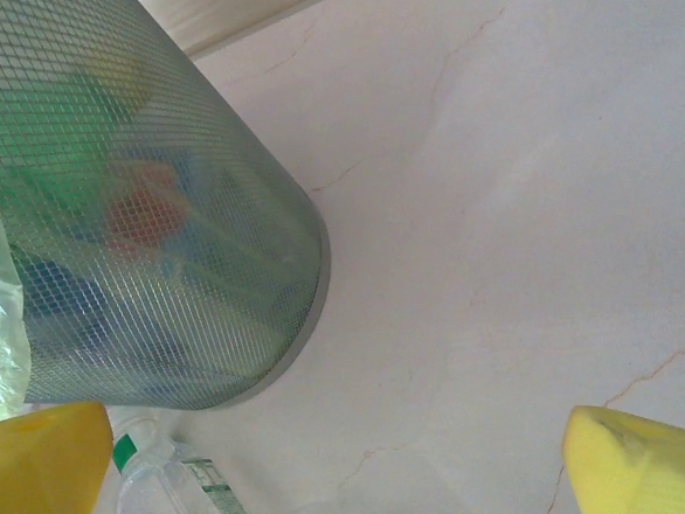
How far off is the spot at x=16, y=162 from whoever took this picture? 148 mm
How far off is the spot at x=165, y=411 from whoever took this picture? 370 mm
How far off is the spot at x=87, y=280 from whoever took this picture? 180 mm
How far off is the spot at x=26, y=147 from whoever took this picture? 150 mm
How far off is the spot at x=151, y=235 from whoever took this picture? 202 mm
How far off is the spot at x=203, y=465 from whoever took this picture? 318 mm
